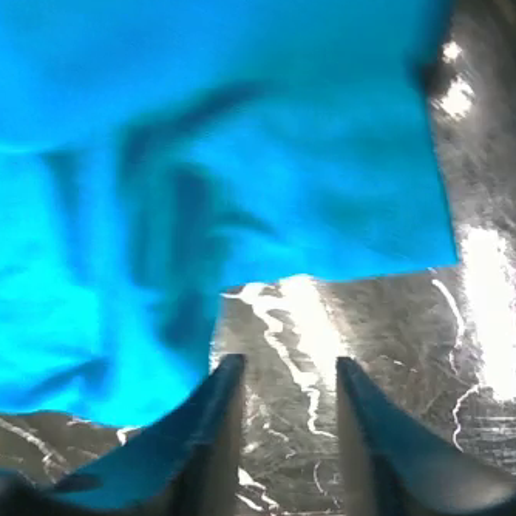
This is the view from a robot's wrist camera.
if the hand moves 6.7 cm straight ahead, does it still fall short of the blue cloth near 78,124
A: Yes
B: No
-> B: No
How far should the hand move laterally to line up with the blue cloth near 78,124?
A: 4.5 cm left
B: 4.5 cm right
-> A: 4.5 cm left
